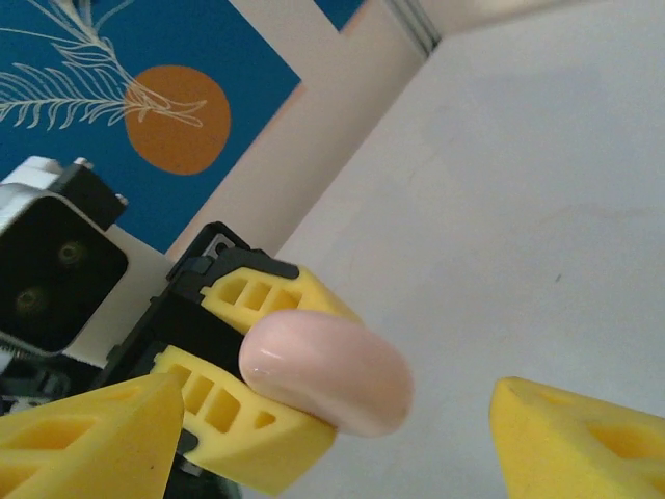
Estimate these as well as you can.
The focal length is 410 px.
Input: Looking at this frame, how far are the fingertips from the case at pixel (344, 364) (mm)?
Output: 7 mm
